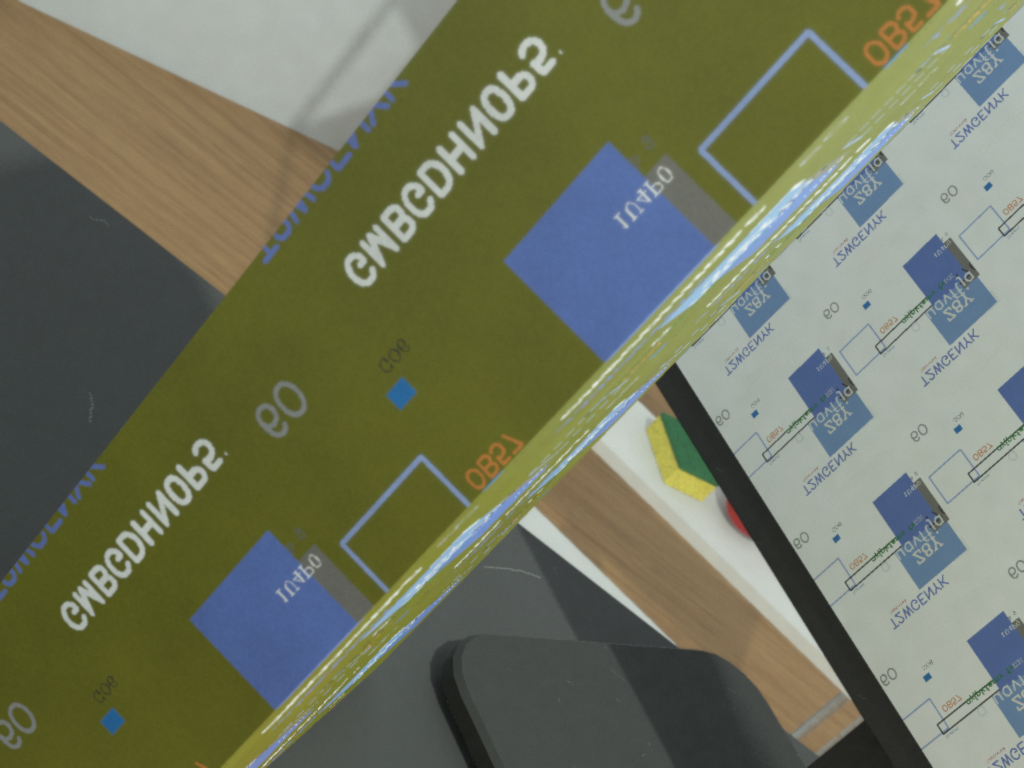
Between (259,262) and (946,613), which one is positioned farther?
(946,613)

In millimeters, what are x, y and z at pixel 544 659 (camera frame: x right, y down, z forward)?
(11, 94, 580)

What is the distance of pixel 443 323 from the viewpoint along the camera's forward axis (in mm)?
271

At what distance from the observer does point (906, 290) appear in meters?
0.54

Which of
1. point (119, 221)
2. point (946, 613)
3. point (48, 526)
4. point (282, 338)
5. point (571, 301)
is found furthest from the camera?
point (119, 221)

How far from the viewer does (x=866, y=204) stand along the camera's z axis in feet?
1.84

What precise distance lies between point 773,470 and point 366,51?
2469 mm

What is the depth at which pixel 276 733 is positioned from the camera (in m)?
0.37

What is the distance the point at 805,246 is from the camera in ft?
1.88

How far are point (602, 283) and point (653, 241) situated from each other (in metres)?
0.01

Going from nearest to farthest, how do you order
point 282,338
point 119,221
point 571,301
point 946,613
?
1. point 571,301
2. point 282,338
3. point 946,613
4. point 119,221

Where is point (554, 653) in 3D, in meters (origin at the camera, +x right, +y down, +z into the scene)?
(0.015, 0.093, 0.586)

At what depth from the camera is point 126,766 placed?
31.8cm

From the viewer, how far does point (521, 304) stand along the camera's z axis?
0.27 meters

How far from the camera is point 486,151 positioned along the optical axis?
0.26m

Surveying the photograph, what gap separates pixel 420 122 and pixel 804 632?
1725mm

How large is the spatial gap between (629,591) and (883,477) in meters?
2.11

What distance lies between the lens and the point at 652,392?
3217 millimetres

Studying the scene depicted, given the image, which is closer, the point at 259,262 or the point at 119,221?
the point at 259,262

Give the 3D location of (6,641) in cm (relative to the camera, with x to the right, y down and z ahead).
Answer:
(-9.5, 4.9, 32.2)

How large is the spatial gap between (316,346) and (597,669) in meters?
0.34

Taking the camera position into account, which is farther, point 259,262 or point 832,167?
point 832,167

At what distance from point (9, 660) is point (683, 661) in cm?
35.8
